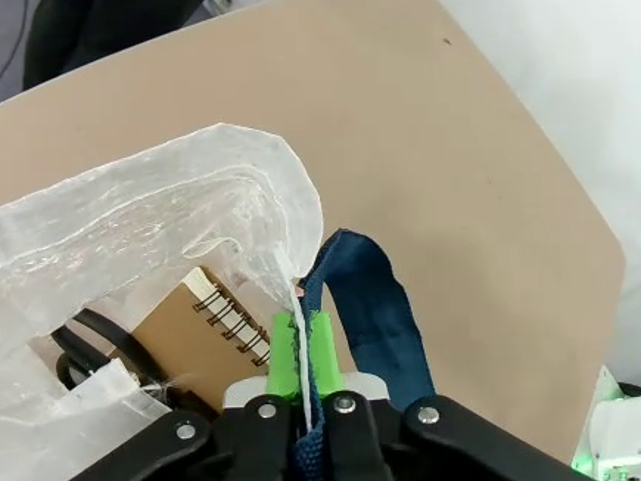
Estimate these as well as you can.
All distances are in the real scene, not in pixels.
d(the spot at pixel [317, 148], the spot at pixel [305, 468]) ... 39.4 centimetres.
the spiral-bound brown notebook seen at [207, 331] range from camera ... 17.1 centimetres.
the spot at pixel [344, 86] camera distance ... 53.2 centimetres.
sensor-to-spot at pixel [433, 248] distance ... 50.9 centimetres.
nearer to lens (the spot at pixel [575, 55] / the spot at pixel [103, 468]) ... The spot at pixel [103, 468].
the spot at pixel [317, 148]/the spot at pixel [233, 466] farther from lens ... The spot at pixel [317, 148].
